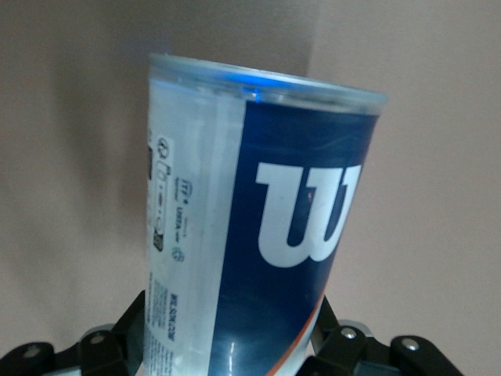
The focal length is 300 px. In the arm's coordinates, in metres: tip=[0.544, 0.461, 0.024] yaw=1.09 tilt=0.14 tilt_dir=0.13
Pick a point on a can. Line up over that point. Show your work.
Can: pixel (258, 152)
Spot straight below the gripper: (231, 275)
Error right in the image ≈ 0.007 m
Error up in the image ≈ 0.087 m
Image right, in the arm's axes = (cos(yaw), sin(yaw)) = (cos(1.09), sin(1.09)) = (0.462, 0.887)
Image up, in the arm's axes = (-sin(yaw), cos(yaw)) = (-0.887, 0.462)
Move = error right × image right + error up × image up = 0.007 × (0.462, 0.887) + 0.087 × (-0.887, 0.462) = (-0.074, 0.046) m
Goal = tip + move = (0.544, 0.461) + (-0.074, 0.046) = (0.470, 0.507) m
Length of the move = √((-0.074)² + 0.046²) = 0.087 m
Already lined up (within 0.02 m)? 0.087 ≥ 0.02, so no
